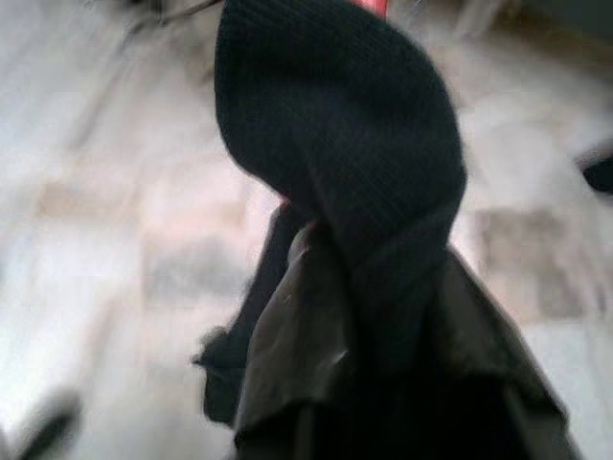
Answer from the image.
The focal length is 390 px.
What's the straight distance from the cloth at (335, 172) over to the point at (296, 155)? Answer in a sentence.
The actual distance between the cloth at (335, 172) and the point at (296, 155) is close to 0.4 inches.
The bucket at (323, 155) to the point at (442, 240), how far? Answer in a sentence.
I can't see the bucket here.
